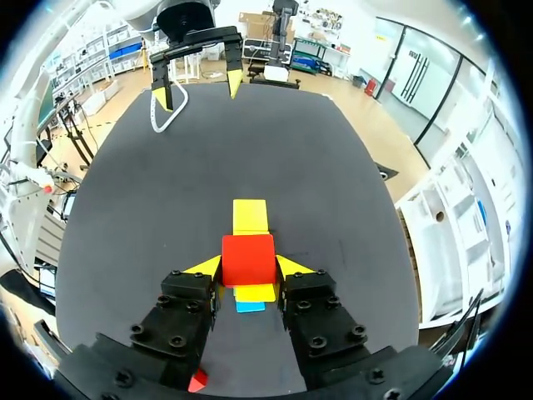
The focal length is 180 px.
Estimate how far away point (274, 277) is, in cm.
9.7
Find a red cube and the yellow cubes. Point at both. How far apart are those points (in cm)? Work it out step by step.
Red cube: pixel (248, 259), depth ≈ 9.8 cm
Yellow cubes: pixel (251, 215), depth ≈ 15.4 cm
Gap in the image plane ≈ 2.0 cm
Depth gap = 15.4 − 9.8 = 5.6 cm
Total distance = √(gap in the image plane² + depth gap²) = √(2.0² + 5.6²) = 5.9 cm
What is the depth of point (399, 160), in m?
1.761
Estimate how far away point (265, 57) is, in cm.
266.1
